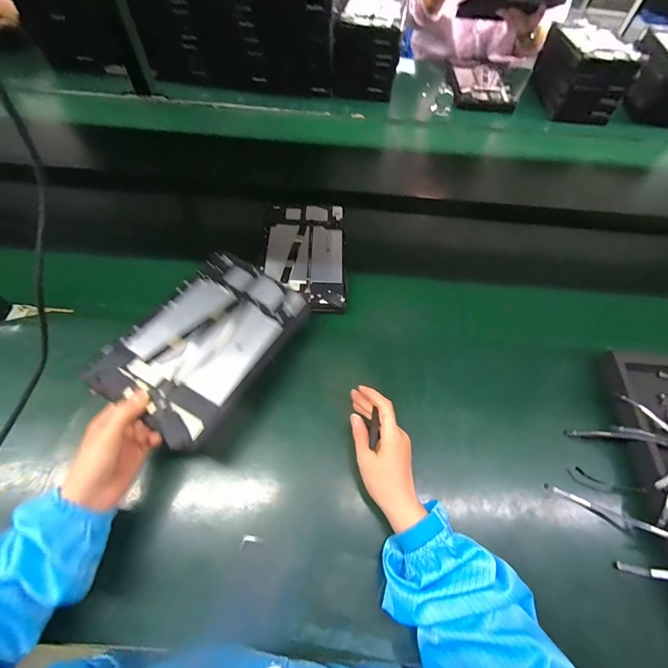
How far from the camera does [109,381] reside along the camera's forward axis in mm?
366

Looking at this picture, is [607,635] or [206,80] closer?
[607,635]

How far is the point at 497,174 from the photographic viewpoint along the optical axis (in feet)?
3.19

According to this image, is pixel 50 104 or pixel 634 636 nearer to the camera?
pixel 634 636

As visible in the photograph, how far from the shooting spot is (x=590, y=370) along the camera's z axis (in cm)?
50.1

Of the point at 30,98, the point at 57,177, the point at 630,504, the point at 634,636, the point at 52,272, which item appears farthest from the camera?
the point at 30,98

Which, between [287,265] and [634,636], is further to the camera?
[287,265]

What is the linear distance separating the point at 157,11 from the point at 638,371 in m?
1.16

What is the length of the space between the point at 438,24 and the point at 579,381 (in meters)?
1.11

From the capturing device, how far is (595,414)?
1.555 ft

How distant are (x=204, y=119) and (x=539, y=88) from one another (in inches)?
36.47

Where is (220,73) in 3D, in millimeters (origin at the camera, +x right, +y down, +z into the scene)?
(-295, -675, 860)

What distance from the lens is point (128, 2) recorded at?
69.2 cm

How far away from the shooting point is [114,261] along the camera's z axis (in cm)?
76.3

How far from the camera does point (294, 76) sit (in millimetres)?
863

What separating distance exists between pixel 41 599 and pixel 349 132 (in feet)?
3.17

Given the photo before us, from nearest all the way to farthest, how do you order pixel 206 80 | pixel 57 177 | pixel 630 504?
pixel 630 504 → pixel 57 177 → pixel 206 80

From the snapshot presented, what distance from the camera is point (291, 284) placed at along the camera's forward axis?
552mm

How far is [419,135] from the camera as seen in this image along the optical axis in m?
1.14

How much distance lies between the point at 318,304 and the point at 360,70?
0.70 meters

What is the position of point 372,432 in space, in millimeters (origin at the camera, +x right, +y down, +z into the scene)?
(46, 120, 404)

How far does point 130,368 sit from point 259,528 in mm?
251

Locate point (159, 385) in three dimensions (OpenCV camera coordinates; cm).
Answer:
(-19.7, 5.9, 37.4)
